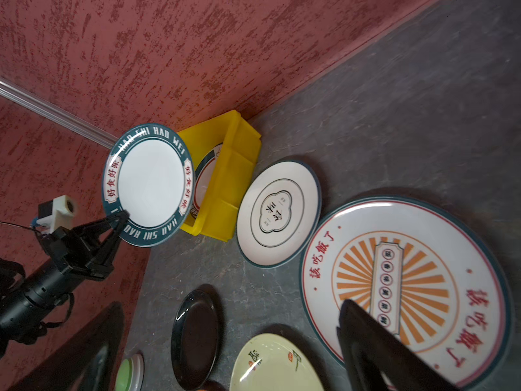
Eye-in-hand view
**Question:** Would shoving the large teal-rimmed plate @ column 393, row 255 leftward bring it closer to the middle of the picture?
**Answer:** yes

**Question:** If you stood where the camera is, facing the same way, which way, right or left, would you turn your head to look straight at the large teal-rimmed plate @ column 393, row 255?
**Answer:** right

